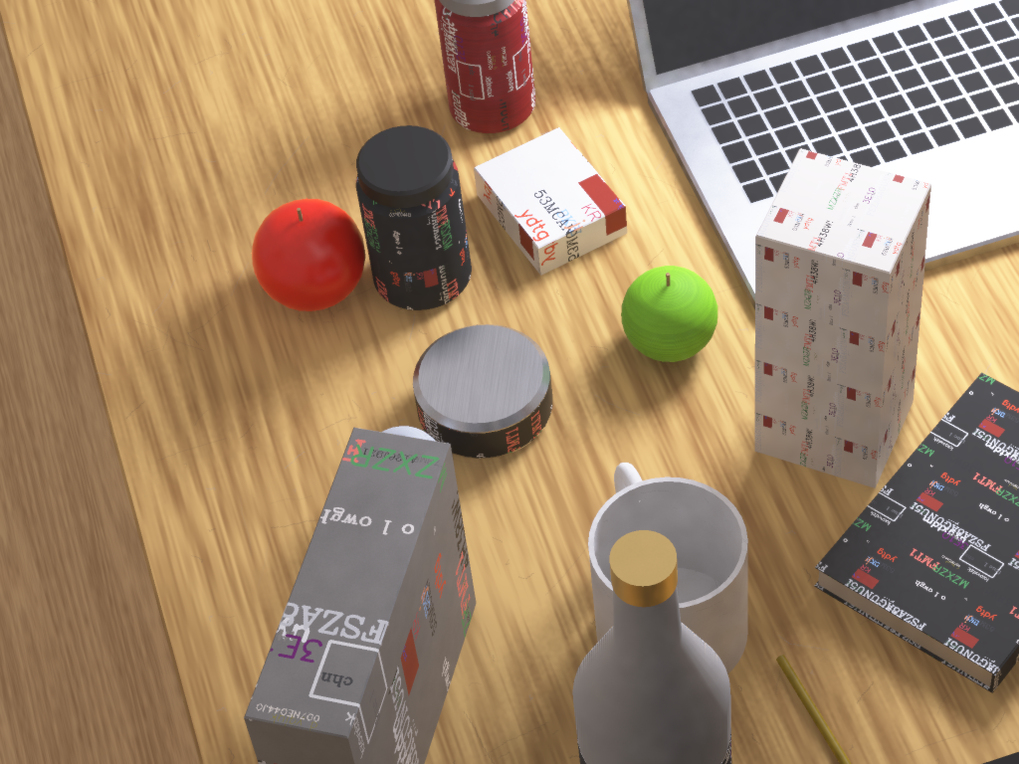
Query: Along the viewing direction, how far away is the can located at (483, 390) (m)? Answer in a sentence.
Result: By my estimate, the can located at (483, 390) is 1.48 meters from the camera.
Query: Camera distance of the box located at (550, 201) (m)? Answer in a sentence.
Result: The picture puts the box located at (550, 201) at a depth of 1.58 meters.
Query: How much deeper does the spot at pixel (5, 744) sit in the image than the spot at pixel (435, 508) (m)? Answer in a sentence.
Result: The additional distance from the camera to the spot at pixel (5, 744), beyond the spot at pixel (435, 508), is 0.92 meters.
Query: From where this photo was taken, how far away is the spot at pixel (835, 35) (m)? Answer in a sentence.
Result: By my estimate, the spot at pixel (835, 35) is 1.68 meters from the camera.
Query: Is the spot at pixel (935, 222) nearer than 3 meters to the camera or not? Answer yes or no.
Result: yes
Query: The can located at (483, 390) to the jar located at (413, 218), how far (m)? Answer in a sentence.
Result: As the crow flies, the can located at (483, 390) to the jar located at (413, 218) is 0.12 meters.
Query: What distance separates the box located at (550, 201) from the book located at (944, 541) (m)? Answer in a sentence.
Result: In the real scene, the box located at (550, 201) and the book located at (944, 541) are separated by 0.36 meters, point to point.
Query: Which object has the greater depth, the spot at pixel (378, 46) or the jar located at (413, 218)? Answer in a sentence.
Result: From the camera's viewpoint, the farther of the spot at pixel (378, 46) and the jar located at (413, 218) is the spot at pixel (378, 46).
